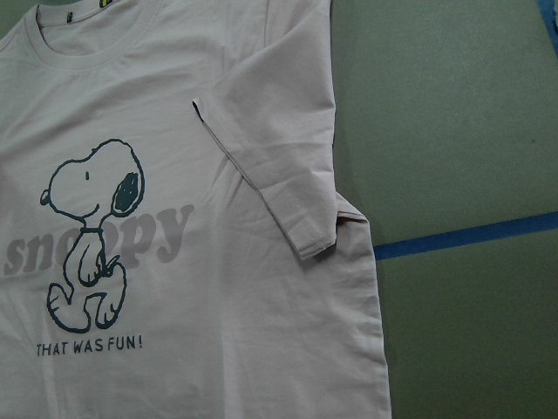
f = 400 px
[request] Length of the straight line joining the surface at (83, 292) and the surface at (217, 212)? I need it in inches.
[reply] 5.6 inches
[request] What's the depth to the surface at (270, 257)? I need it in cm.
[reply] 29.9 centimeters
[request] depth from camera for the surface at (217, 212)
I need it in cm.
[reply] 32.3 centimeters
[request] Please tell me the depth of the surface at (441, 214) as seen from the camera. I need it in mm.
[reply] 265 millimeters
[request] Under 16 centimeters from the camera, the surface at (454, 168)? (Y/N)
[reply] N
